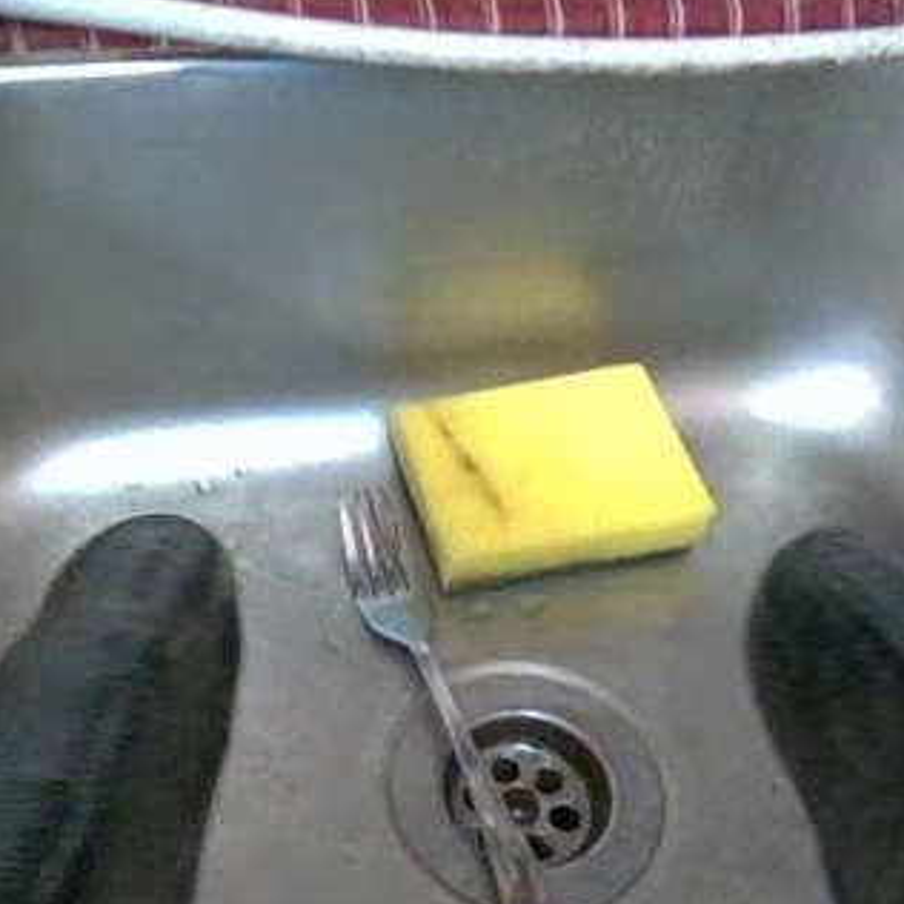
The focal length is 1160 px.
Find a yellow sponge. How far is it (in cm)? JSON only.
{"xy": [556, 473], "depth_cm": 38.1}
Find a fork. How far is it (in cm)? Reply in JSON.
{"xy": [396, 616], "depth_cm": 36.7}
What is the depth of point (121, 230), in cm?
33.4
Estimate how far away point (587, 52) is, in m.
0.320
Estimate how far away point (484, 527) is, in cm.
36.7
